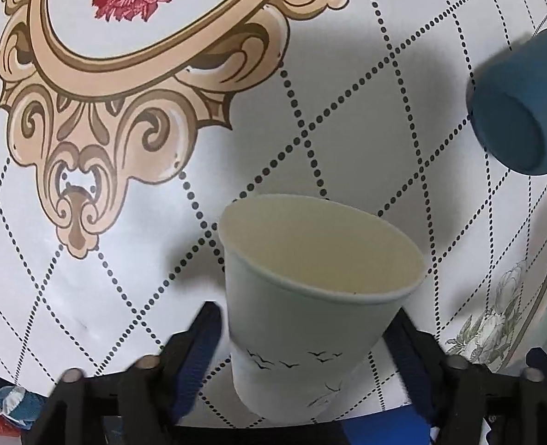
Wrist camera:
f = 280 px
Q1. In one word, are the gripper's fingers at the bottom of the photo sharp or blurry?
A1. Blurry

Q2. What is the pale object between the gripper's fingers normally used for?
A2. It is normally used for holding drinks.

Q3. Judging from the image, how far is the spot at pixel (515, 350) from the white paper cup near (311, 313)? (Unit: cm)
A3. It's about 35.2 centimetres.

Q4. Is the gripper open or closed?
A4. The gripper is open, with its fingers spread apart.

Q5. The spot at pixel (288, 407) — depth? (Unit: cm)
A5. 10.1 centimetres, roughly.

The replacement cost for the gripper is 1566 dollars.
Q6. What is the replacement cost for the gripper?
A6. 1566 dollars

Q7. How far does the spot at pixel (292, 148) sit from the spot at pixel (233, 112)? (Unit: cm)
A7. Around 3.6 centimetres.

